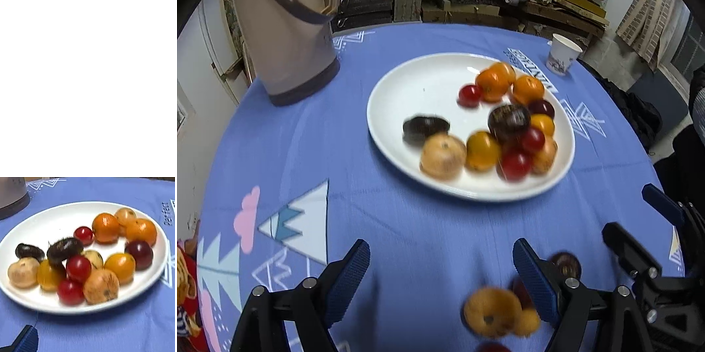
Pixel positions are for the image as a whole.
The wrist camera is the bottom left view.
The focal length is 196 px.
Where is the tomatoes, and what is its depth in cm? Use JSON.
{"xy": [79, 268], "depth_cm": 20.2}
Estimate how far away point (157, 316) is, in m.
0.224
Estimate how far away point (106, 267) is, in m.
0.234
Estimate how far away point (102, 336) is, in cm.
20.9
